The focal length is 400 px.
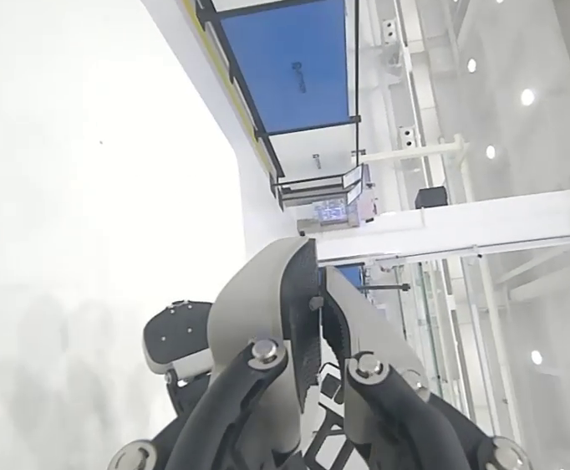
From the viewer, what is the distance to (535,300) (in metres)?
4.320

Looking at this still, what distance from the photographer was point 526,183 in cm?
428.3

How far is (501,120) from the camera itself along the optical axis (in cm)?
455.9

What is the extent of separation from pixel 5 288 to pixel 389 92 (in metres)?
5.729

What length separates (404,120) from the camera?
532.6 centimetres

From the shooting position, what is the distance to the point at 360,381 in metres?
0.081

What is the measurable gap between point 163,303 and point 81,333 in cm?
12.6

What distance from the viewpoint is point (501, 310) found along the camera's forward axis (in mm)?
4903

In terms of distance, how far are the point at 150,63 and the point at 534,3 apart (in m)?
5.050

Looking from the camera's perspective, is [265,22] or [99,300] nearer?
[99,300]

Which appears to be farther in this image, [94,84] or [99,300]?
[94,84]

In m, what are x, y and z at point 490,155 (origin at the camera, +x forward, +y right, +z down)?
(4.815, 2.703, -1.032)

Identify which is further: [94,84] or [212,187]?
[212,187]

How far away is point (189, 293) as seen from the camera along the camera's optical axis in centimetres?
47.8

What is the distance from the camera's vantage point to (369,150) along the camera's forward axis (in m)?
5.124

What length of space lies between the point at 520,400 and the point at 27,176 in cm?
583.8

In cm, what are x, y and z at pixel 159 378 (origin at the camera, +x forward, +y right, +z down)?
(37.5, -12.4, 14.4)

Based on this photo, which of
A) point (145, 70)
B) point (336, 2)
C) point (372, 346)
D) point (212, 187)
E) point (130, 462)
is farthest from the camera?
point (336, 2)

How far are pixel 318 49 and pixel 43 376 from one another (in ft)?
8.966

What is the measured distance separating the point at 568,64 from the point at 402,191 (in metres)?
2.223

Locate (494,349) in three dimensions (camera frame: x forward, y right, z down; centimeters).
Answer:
(482.2, 288.0, 156.6)

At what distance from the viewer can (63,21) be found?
321mm

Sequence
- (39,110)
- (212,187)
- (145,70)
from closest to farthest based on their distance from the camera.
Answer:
(39,110)
(145,70)
(212,187)
